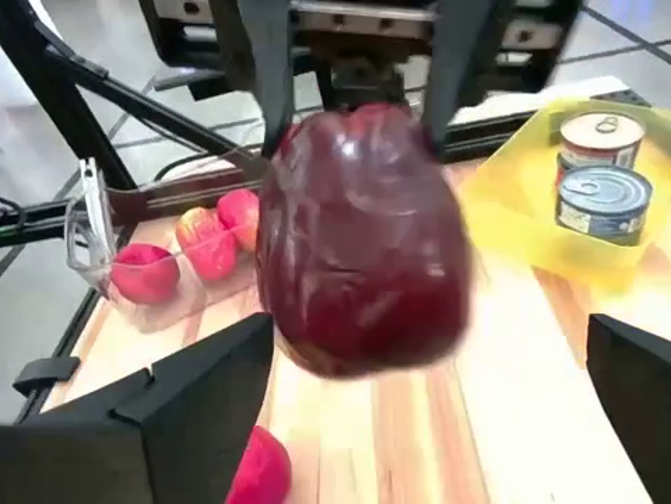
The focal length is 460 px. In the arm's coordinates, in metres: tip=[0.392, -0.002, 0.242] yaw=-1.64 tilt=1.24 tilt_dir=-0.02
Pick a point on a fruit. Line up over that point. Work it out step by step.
Fruit: pixel (359, 259)
Going straight down, the gripper lands at: (433, 336)
Offset right in the image ≈ -0.016 m
Offset up in the image ≈ 0.015 m
Image right, in the arm's axes = (cos(yaw), sin(yaw)) = (cos(-1.64), sin(-1.64)) = (-0.069, -0.998)
Image up, in the arm's axes = (-sin(yaw), cos(yaw)) = (0.998, -0.069)
Move = offset right * image right + offset up * image up = -0.016 * (-0.069, -0.998) + 0.015 * (0.998, -0.069) = (0.016, 0.015) m
Goal = tip + move = (0.392, -0.002) + (0.016, 0.015) = (0.408, 0.013) m
Distance to move = sqrt(0.016^2 + 0.015^2) = 0.022 m
Lined up before the move (within 0.02 m)? 0.022 >= 0.02, so no
